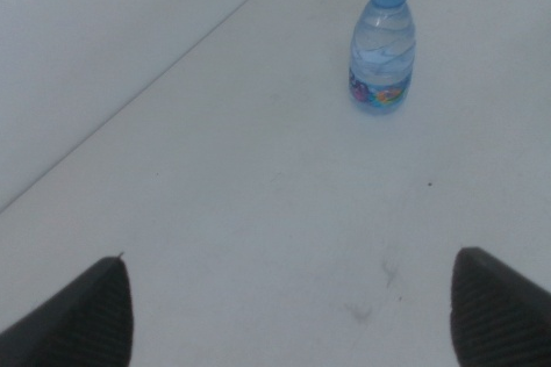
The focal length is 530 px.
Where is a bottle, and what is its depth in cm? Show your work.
Position in the image: (381, 48)
Endpoints: (352, 40), (414, 44)
Apparent span = √((414 − 352)² + (44 − 40)²) = 62 px
Physical span ≈ 5.8 cm
Distance = focal length × physical span / apparent span = 530 × 5.8 / 62 = 49.6 cm
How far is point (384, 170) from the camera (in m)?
0.551
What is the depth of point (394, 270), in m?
0.495
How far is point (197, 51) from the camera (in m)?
0.684
